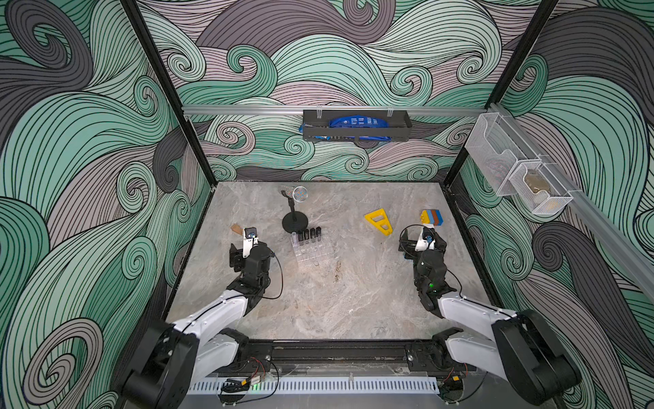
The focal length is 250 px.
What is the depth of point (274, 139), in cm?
110.6
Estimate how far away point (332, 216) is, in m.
1.11
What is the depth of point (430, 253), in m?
0.67
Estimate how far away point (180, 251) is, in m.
1.00
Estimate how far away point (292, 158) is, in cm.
116.8
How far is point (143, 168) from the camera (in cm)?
79.1
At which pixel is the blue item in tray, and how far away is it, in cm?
(352, 121), 94.5 cm
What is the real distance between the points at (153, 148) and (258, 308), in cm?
65.0
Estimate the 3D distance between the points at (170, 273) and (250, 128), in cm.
65.1
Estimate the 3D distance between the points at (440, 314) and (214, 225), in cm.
90.1
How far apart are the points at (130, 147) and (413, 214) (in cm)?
107.5
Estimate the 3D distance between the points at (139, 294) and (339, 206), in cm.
79.6
